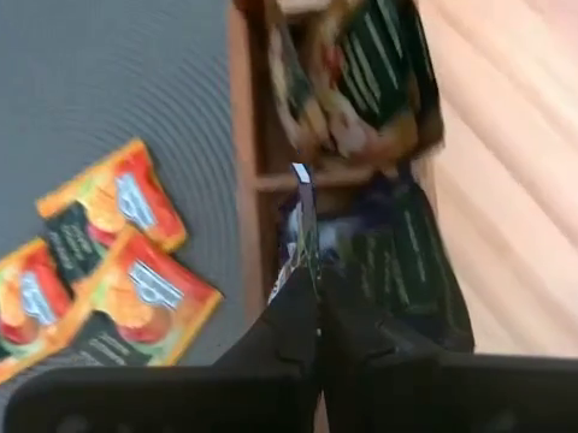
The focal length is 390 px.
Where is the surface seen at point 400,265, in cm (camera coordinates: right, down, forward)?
(3.6, 1.6, 12.7)

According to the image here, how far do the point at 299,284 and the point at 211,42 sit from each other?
0.563 feet

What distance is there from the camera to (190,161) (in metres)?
0.212

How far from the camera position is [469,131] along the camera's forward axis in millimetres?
194

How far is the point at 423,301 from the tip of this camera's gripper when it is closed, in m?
0.037

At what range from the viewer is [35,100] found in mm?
228

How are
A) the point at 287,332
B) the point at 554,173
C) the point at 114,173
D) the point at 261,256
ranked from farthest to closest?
the point at 114,173
the point at 554,173
the point at 261,256
the point at 287,332

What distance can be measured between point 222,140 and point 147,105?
50 millimetres

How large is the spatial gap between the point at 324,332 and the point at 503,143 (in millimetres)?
157

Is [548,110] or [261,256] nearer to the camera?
[261,256]

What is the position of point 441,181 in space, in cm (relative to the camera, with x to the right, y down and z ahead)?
(7.5, -1.7, 19.5)

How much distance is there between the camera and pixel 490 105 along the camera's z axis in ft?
0.634

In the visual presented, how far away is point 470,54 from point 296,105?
0.111 metres

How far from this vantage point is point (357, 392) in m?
0.066

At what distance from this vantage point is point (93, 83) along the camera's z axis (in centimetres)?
22.3

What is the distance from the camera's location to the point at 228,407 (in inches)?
1.38

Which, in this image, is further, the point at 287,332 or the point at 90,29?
the point at 90,29

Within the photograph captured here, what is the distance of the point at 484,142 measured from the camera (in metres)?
0.193

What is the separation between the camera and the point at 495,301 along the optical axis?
0.188 meters

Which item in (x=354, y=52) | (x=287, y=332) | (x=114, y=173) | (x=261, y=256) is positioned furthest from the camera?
(x=114, y=173)

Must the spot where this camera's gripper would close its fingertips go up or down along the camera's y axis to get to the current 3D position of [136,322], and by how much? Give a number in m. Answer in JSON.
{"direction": "down", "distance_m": 0.038}

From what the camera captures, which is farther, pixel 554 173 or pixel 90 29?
pixel 90 29

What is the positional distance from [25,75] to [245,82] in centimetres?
16.3

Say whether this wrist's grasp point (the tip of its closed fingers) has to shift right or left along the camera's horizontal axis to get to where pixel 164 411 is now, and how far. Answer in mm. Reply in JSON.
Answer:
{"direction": "left", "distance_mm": 18}

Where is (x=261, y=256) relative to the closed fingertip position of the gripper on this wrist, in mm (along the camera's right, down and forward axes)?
(-17, -4, 42)

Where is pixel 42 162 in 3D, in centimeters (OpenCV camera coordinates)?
(-14.6, -3.2, 22.5)

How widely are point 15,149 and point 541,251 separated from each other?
293 mm
